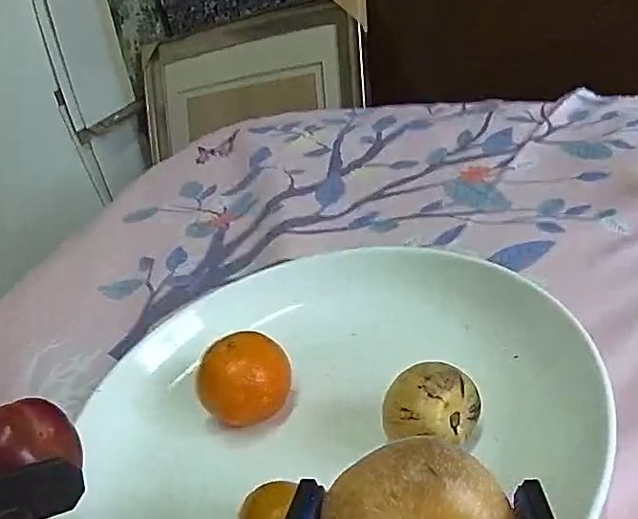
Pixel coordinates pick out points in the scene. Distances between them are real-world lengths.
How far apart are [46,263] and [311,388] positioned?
1.284 feet

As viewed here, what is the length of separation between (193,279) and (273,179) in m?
0.153

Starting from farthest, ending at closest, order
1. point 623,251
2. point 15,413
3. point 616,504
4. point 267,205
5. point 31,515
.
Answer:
1. point 267,205
2. point 623,251
3. point 616,504
4. point 15,413
5. point 31,515

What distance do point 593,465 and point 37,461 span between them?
0.187 meters

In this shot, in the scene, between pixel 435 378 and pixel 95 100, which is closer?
pixel 435 378

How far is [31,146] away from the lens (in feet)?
4.387

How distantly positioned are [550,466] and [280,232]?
30.2 centimetres

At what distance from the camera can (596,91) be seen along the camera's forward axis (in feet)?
3.337

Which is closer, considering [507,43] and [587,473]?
[587,473]

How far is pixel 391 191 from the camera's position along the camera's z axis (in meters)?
0.479

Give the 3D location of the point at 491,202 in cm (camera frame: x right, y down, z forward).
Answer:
(12.5, -4.4, 42.1)

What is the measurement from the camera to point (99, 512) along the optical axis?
0.248 meters

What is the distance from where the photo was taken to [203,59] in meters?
1.398

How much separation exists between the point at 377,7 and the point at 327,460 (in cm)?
112.3

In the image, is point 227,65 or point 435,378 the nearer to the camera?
point 435,378

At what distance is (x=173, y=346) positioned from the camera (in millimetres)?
328

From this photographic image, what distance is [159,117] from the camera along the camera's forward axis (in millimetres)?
1516

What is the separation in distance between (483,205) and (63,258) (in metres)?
0.402

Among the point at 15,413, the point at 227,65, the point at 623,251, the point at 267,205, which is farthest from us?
the point at 227,65

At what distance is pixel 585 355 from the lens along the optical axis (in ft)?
0.730

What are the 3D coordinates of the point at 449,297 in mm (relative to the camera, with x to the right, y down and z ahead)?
(68, 20, 304)

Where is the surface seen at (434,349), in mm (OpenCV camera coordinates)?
(58, 45, 291)

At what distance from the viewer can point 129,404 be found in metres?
0.302
